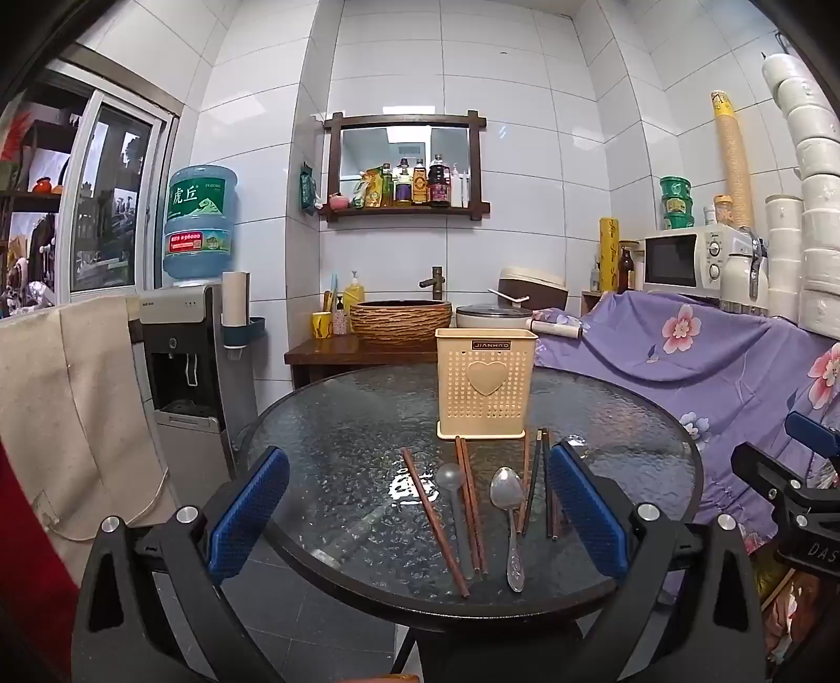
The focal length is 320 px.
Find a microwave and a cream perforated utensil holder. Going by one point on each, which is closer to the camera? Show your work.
Microwave: pixel (683, 259), depth ≈ 81.4 cm
Cream perforated utensil holder: pixel (485, 368), depth ≈ 43.5 cm
Compare the depths: 43.5 < 81.4
Closer: cream perforated utensil holder
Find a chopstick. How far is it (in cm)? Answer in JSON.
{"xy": [407, 454], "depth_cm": 42.6}
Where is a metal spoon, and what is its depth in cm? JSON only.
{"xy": [505, 487], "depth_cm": 31.6}
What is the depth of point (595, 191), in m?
1.345
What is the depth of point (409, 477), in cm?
37.2
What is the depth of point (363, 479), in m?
0.366
